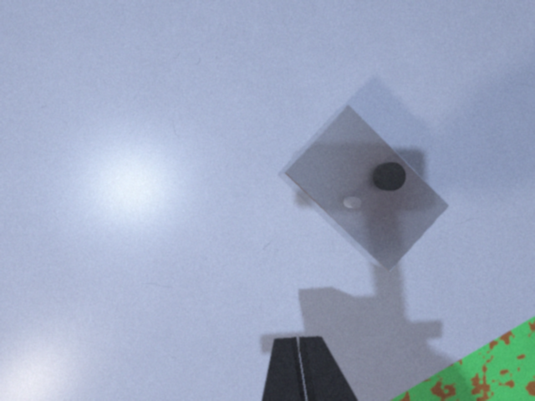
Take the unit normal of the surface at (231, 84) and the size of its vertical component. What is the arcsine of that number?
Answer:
90 deg
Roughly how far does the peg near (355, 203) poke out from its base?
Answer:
1 cm
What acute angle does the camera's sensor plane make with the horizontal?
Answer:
6 deg
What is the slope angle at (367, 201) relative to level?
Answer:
0 deg
